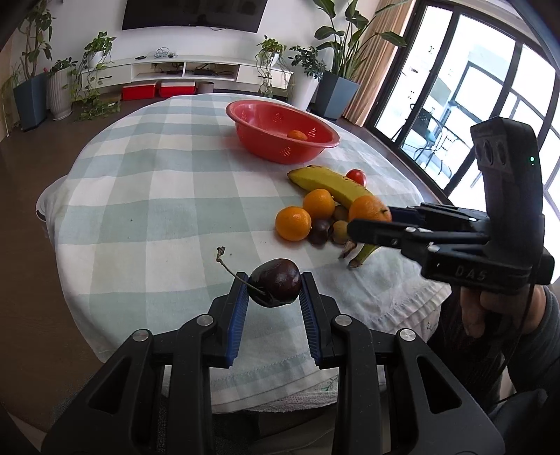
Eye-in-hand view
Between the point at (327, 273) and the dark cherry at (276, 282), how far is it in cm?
12.0
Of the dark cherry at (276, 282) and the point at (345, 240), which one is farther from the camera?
point at (345, 240)
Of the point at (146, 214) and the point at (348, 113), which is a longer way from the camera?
point at (348, 113)
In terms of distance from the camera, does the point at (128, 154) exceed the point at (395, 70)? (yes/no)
no
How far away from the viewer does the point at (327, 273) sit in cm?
22.1
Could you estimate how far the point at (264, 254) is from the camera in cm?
21.7
